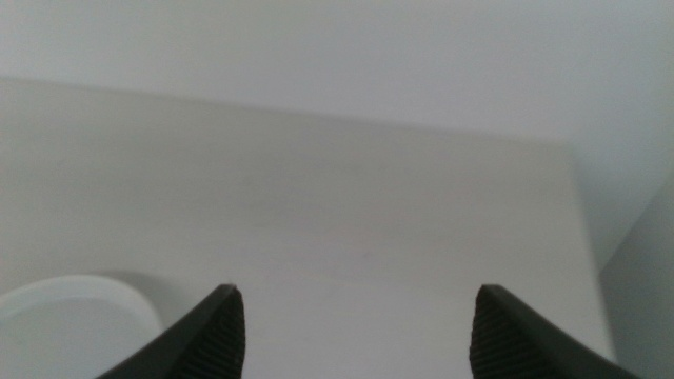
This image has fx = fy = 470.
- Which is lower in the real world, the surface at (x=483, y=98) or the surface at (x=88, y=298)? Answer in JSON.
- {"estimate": "surface at (x=88, y=298)"}
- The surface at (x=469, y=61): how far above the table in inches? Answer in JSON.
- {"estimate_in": 3.9}
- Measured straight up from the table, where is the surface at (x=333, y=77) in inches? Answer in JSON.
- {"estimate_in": 2.4}
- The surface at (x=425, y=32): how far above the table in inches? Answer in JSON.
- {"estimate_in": 5.1}
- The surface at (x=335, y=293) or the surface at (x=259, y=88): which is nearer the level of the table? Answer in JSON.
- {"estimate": "surface at (x=335, y=293)"}
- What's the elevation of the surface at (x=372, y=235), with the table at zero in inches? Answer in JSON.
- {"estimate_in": 0.0}
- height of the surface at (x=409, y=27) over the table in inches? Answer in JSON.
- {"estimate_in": 5.2}
